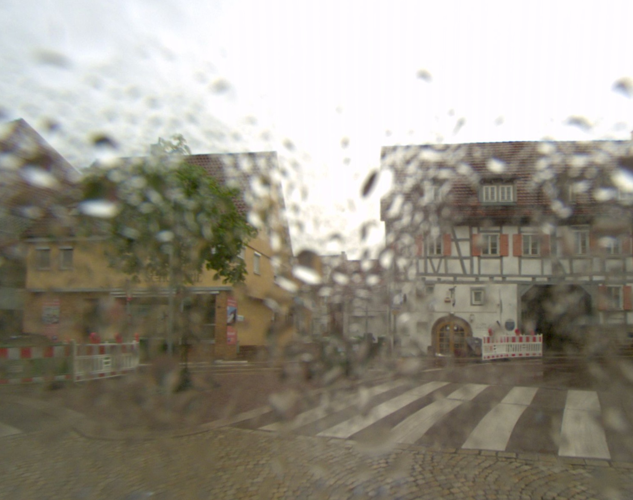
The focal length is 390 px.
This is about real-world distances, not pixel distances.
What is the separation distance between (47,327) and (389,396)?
20.2 meters

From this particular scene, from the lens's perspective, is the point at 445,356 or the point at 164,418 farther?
the point at 445,356

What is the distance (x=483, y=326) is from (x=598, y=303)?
589 centimetres

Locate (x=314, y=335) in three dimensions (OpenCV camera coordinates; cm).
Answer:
(3, 1014, 4566)

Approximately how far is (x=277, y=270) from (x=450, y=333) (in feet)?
38.1

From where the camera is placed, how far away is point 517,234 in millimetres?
18980

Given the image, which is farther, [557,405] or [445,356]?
[445,356]

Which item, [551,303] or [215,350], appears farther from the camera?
[551,303]

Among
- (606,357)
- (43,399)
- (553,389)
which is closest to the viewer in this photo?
(553,389)

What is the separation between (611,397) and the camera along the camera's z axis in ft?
21.9

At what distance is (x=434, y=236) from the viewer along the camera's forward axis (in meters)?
19.9

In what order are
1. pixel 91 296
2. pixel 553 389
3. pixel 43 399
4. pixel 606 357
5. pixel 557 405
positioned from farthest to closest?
pixel 91 296 → pixel 606 357 → pixel 43 399 → pixel 553 389 → pixel 557 405

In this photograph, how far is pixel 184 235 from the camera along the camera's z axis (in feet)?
30.9

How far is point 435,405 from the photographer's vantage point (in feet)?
22.7

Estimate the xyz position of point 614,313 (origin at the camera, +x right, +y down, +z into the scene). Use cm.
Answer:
(1500, 298, 1728)

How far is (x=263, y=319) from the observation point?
23.2 m

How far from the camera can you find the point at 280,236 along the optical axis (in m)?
25.7

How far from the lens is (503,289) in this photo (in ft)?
60.5

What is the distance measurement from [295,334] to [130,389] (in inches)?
929

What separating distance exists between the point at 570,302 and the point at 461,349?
7.79 metres

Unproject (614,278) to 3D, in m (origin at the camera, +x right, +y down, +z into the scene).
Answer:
(15.02, 1.24, 17.61)

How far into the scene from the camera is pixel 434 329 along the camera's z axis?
61.4 ft

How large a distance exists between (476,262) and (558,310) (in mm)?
7666
